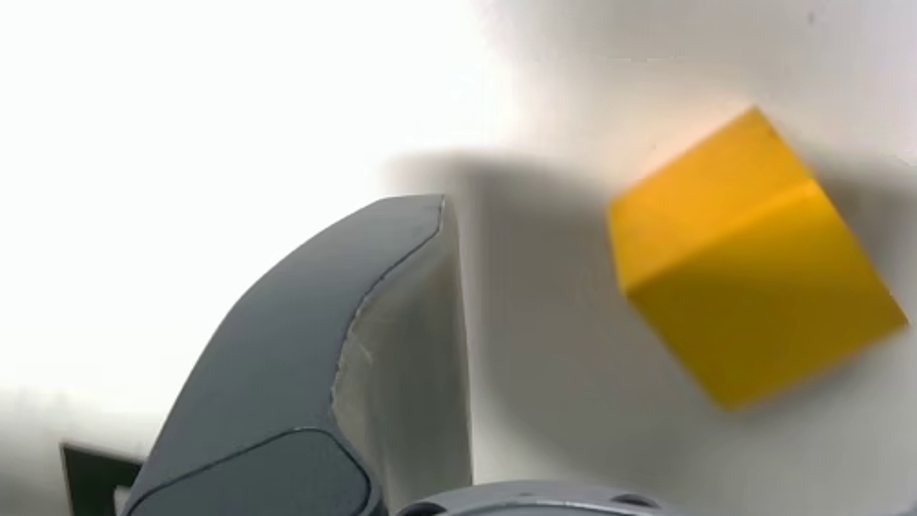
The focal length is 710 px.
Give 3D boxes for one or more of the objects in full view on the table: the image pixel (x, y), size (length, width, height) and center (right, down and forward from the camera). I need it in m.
yellow cube: [733, 252], [0.042, 0.040, 0.038], [0.062, -0.001, 0.157] m

